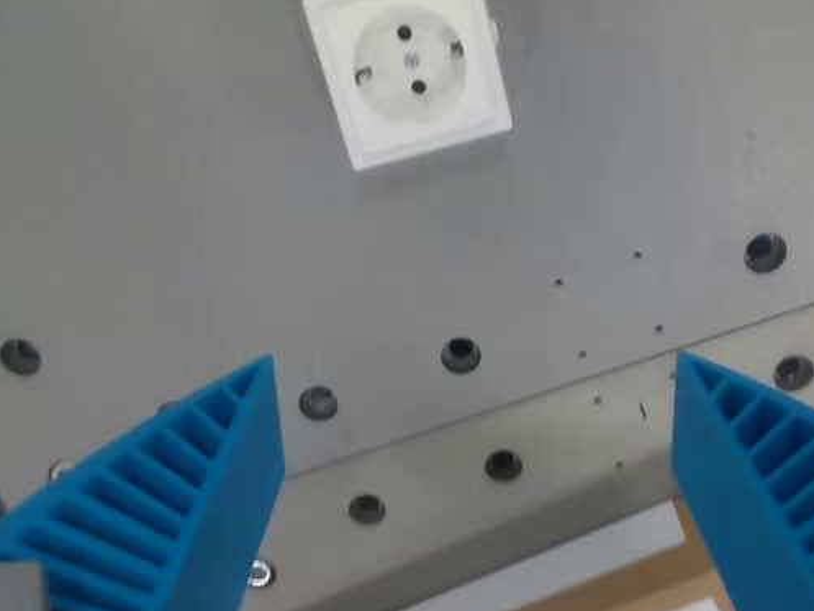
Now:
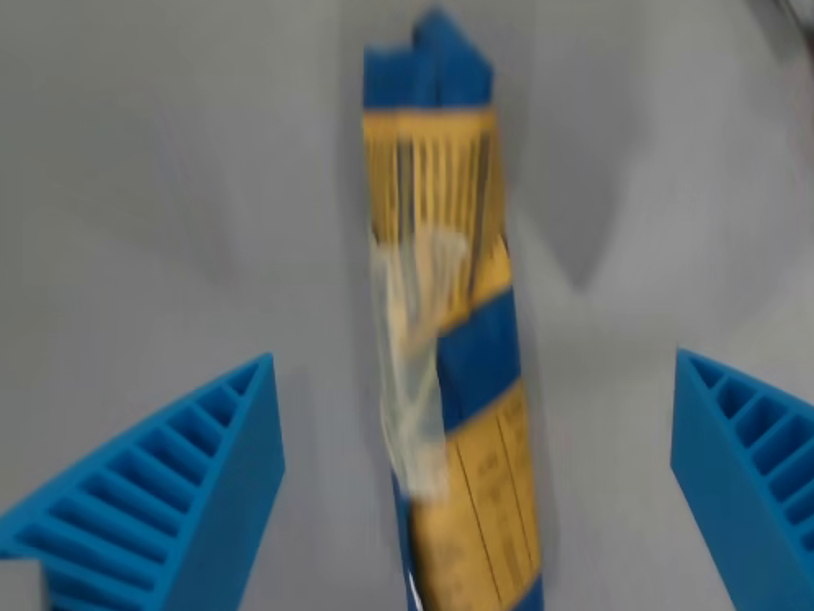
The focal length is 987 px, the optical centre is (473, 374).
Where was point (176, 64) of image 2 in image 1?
out of view
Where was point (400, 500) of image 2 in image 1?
out of view
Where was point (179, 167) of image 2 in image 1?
out of view
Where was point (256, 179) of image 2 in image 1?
out of view
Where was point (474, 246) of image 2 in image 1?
out of view
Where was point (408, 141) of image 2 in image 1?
out of view
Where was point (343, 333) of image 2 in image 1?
out of view
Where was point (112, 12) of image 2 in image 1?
out of view
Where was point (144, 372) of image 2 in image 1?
out of view
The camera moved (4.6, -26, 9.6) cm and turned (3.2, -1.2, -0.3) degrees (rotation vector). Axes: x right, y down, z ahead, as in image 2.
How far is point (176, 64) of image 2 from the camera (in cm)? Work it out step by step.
Same point in image 1: out of view, so can't triangulate
Depth ≈ 21.8 cm
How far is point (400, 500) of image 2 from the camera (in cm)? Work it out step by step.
Same point in image 1: out of view, so can't triangulate
Depth ≈ 22.5 cm
